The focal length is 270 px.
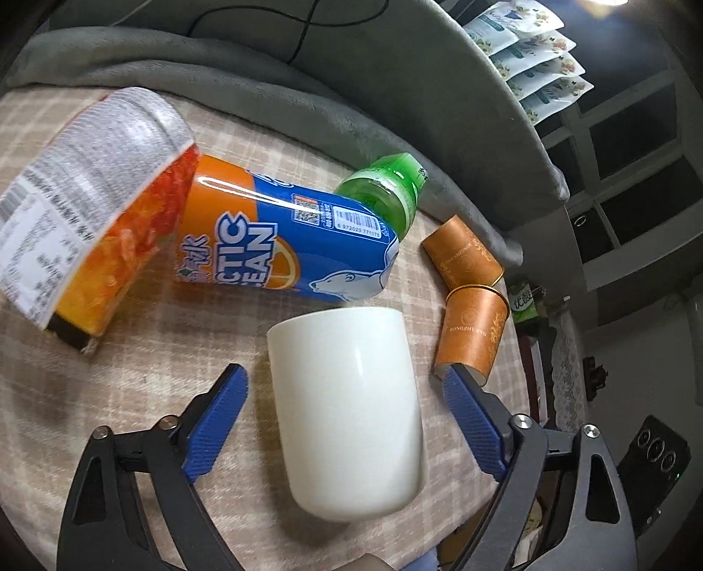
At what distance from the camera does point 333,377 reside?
10.1cm

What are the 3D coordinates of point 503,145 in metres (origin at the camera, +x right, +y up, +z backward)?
(0.207, 0.194, -0.275)

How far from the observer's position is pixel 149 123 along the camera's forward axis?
2.53 inches

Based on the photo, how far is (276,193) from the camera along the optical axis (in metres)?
0.115

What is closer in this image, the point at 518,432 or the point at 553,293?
the point at 518,432

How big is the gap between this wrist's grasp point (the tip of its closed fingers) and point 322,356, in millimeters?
30

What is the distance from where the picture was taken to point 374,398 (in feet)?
0.330

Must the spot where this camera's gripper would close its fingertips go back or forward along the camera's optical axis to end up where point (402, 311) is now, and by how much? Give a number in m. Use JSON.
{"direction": "forward", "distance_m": 0.109}

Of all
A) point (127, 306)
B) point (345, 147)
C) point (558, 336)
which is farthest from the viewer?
point (558, 336)

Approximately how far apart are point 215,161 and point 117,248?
2.26 inches

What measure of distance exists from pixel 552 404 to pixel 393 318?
3.759 ft

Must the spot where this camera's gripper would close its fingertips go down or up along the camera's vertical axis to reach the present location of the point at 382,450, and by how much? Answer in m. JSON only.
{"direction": "down", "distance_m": 0.028}

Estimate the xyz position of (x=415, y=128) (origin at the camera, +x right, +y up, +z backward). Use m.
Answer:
(0.080, 0.190, -0.266)

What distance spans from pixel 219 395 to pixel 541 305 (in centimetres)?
96.6

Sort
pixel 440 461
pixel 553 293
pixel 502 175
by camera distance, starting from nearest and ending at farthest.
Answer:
pixel 440 461 → pixel 502 175 → pixel 553 293

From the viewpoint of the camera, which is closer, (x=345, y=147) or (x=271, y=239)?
(x=271, y=239)

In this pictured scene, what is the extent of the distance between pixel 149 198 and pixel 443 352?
232 millimetres

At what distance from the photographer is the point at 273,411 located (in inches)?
5.43

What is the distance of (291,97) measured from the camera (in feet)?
0.613

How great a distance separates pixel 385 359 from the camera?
0.109m

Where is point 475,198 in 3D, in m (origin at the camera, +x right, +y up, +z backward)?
(0.204, 0.149, -0.378)

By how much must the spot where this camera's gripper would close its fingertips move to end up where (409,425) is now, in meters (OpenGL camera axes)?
(0.027, -0.022, 0.027)

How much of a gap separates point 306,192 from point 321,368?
0.277ft

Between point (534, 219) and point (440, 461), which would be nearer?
point (440, 461)

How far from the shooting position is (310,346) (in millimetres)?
106

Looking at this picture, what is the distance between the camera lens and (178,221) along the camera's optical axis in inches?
3.57

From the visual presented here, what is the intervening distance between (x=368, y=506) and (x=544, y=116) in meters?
0.634
